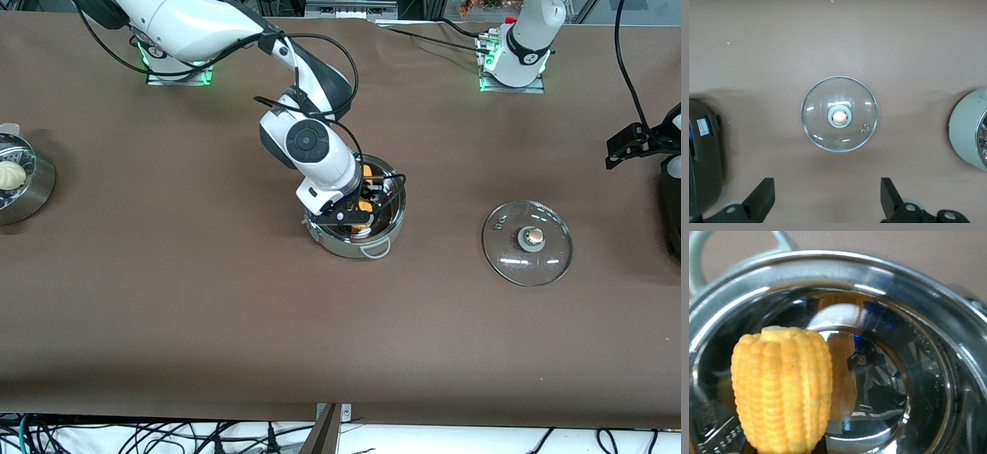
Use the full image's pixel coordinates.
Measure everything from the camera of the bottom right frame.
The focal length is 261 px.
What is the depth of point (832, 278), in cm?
13.3
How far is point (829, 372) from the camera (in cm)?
11.7
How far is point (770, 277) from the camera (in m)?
0.141
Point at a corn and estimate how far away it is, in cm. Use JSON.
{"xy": [781, 390], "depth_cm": 11.2}
